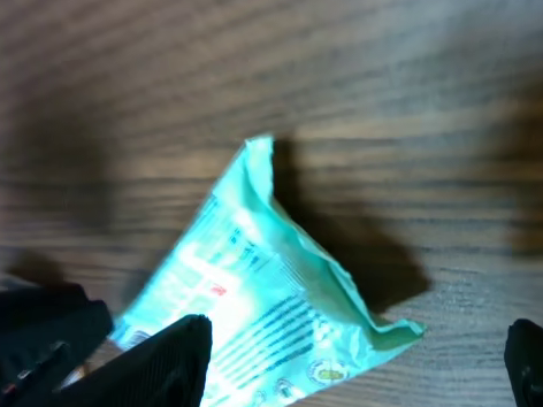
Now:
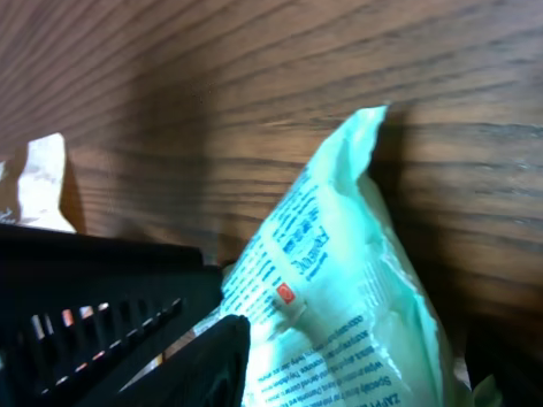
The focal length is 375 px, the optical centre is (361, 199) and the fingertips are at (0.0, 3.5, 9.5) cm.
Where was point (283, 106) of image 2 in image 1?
[178, 133]
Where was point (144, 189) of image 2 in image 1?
[41, 217]
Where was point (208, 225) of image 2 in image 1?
[119, 242]
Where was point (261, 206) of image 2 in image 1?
[171, 218]
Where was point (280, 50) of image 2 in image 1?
[168, 86]
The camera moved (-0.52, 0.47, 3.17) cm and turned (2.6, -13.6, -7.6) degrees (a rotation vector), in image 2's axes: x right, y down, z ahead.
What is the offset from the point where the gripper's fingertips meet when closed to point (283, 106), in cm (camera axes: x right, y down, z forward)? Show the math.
Same point in image 1: (178, 133)
Lens distortion: small
Without the rotation = (178, 133) rotated by (-2.6, 13.6, 7.6) degrees = (287, 139)
Shift in y = 139 - 106 = 33 px
Pixels from centre = 139 - 199 = -60 px
Depth = (focal length * move down - pixels from centre * move ahead) / shift = (375 * 0.47 - (-60) * 3.17) / 33 = (176.25 - (-190.2)) / 33 = 366.45 / 33 = 11.1 cm
Right of the camera = (x - centre x) * depth / focal length = (283 - 361) * 11.1 / 375 = -2.3 cm
Down from the camera = (y - centre y) * depth / focal length = (106 - 199) * 11.1 / 375 = -2.8 cm
Offset = (right, down, depth) - fingertips = (-2.3, -2.8, 11.1) - (0.0, 3.5, 9.5) = (-2.3, -6.3, 1.6) cm
Between the fingers? no
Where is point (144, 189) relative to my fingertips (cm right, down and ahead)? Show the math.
Same point in image 1: (41, 217)
Lens distortion: small, but there's too little parallax to triangulate reliably
Estimated depth ≈ 17.4 cm
Right of the camera = (x - centre x) * depth / focal length = (144 - 361) * 17.4 / 375 = -10.1 cm
Down from the camera = (y - centre y) * depth / focal length = (189 - 199) * 17.4 / 375 = -0.5 cm
Offset = (right, down, depth) - fingertips = (-10.1, -0.5, 17.4) - (0.0, 3.5, 9.5) = (-10.1, -4.0, 7.9) cm
Between the fingers? no
